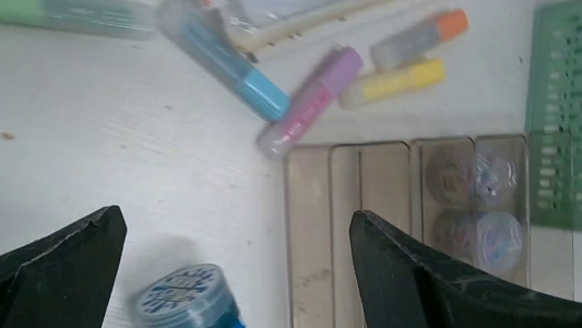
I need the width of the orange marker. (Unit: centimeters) The real width of the orange marker is roughly 2.6 centimeters.
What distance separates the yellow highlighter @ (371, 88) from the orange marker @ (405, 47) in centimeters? Straight-line distance, the yellow highlighter @ (371, 88) to the orange marker @ (405, 47): 5.6 centimeters.
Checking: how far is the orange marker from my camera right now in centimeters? The scene depth at the orange marker is 39.5 centimeters.
